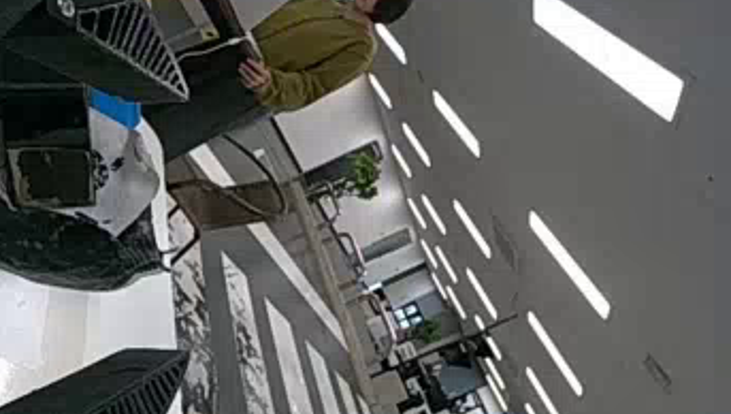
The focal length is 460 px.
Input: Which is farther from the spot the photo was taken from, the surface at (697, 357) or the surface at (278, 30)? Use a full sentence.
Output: Of the surface at (697, 357) and the surface at (278, 30), the camera is farther from the surface at (697, 357).
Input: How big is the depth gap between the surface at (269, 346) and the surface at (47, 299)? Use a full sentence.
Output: The depth gap between the surface at (47, 299) and the farther surface at (269, 346) is 3.02 m.
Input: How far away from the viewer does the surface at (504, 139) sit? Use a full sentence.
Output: Along the camera's viewing axis, the surface at (504, 139) is 4.73 m out.
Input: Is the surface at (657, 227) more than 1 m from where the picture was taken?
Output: Yes.
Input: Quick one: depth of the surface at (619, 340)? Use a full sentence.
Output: Measured from the camera, the surface at (619, 340) is 4.21 m away.
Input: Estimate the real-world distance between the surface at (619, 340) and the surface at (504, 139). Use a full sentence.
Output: The estimated distance from the surface at (504, 139) to the surface at (619, 340) is 2.17 m.
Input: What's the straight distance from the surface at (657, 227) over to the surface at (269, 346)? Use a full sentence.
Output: The estimated distance from the surface at (269, 346) to the surface at (657, 227) is 2.77 m.
